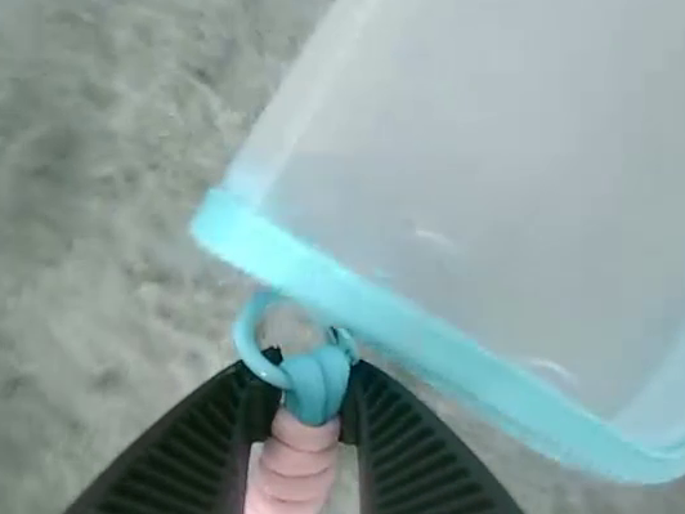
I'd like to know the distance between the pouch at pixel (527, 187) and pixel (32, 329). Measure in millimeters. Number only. 150
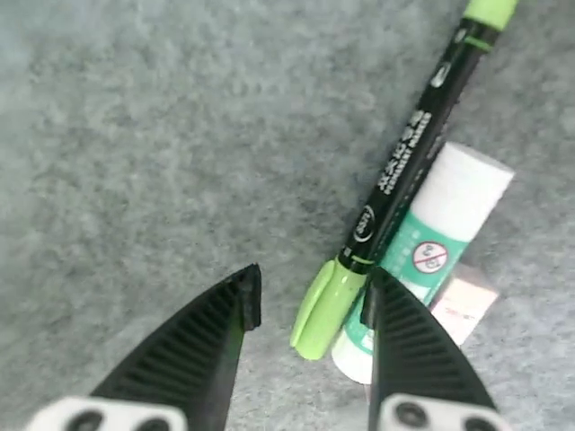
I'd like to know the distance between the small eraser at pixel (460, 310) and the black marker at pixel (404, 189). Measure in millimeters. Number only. 45
